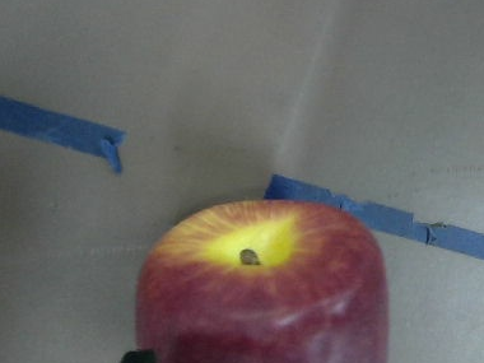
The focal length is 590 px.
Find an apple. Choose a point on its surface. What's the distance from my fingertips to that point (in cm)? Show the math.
Where the fingertips would meet: pixel (333, 360), depth: about 16.0 cm
Apple: pixel (263, 299), depth: about 15.5 cm
Ahead = object depth - fingertip depth = 15.5 - 16.0 = -0.5 cm
Right of the fingertips: about -1.9 cm
Down from the fingertips: about -1.8 cm
Distance = sqrt(ahead^2 + right^2 + down^2) = sqrt((-0.5)^2 + (-1.9)^2 + (-1.8)^2) = 2.7 cm
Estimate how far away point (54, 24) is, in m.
0.174
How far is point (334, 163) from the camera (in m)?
0.209
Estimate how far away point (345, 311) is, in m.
0.163
